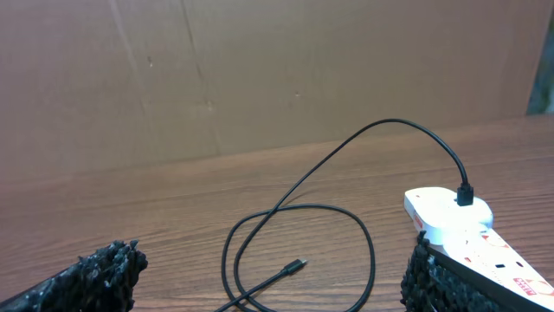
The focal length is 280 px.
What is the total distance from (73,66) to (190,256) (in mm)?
502

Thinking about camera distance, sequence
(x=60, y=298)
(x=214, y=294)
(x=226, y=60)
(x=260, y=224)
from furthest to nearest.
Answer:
1. (x=226, y=60)
2. (x=260, y=224)
3. (x=214, y=294)
4. (x=60, y=298)

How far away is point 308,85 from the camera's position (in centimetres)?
58.2

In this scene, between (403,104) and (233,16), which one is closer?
(233,16)

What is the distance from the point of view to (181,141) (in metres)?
0.650

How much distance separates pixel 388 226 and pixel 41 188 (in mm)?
751

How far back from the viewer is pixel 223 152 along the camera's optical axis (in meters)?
0.656

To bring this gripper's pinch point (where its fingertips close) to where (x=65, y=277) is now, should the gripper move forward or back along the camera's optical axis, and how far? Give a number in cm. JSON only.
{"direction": "back", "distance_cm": 2.8}

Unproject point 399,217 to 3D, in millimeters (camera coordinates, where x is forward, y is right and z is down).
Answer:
(372, 167, 84)

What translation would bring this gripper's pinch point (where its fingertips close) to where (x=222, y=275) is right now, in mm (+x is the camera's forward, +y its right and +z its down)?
(237, -60, 107)

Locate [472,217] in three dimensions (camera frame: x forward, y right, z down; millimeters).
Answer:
(276, 196, 62)

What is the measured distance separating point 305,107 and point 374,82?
149mm

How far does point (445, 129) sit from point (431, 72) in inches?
4.90

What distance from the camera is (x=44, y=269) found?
393 millimetres

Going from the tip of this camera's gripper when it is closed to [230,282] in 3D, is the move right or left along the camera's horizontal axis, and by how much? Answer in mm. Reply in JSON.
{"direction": "left", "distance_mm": 50}

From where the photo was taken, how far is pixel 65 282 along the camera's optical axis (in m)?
0.066

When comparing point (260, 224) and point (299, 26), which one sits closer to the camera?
point (260, 224)

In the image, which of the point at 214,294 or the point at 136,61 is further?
the point at 136,61

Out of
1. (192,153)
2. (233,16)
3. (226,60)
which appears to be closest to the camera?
(233,16)

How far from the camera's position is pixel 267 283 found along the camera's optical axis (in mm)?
309

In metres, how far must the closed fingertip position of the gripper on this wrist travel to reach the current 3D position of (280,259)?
0.262

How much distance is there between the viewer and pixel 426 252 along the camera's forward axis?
0.280ft

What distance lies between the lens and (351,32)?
0.535m

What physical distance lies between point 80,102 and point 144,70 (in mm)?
177

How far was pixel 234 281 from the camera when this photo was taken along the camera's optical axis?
322 mm

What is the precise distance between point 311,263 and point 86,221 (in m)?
0.408

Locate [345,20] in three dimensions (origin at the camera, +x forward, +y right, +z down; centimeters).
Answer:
(52.7, 13.5, -25.4)
